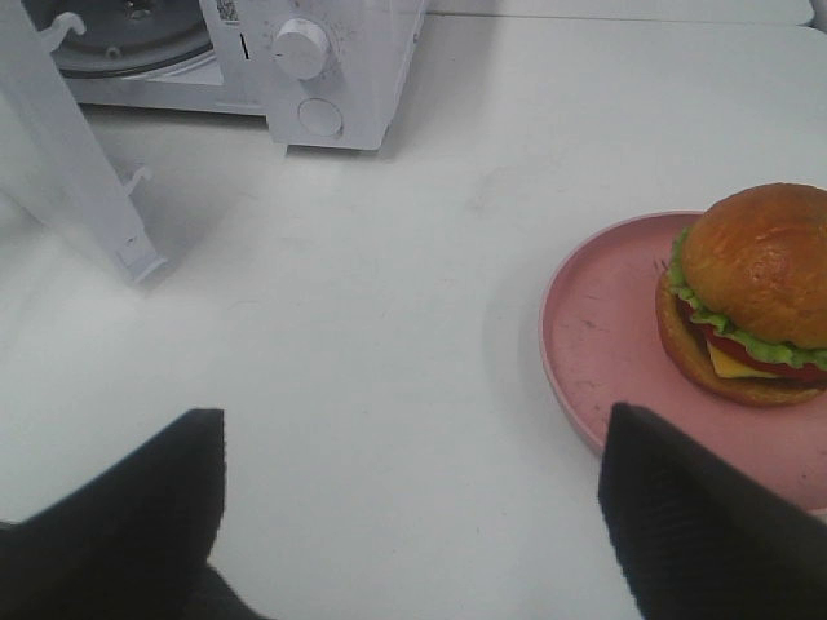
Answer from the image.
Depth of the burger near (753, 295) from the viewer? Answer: 31.3 centimetres.
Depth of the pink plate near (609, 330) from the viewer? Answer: 41.0 centimetres.
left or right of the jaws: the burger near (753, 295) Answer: Right.
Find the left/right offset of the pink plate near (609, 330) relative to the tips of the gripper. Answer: Right by 12.9 centimetres.
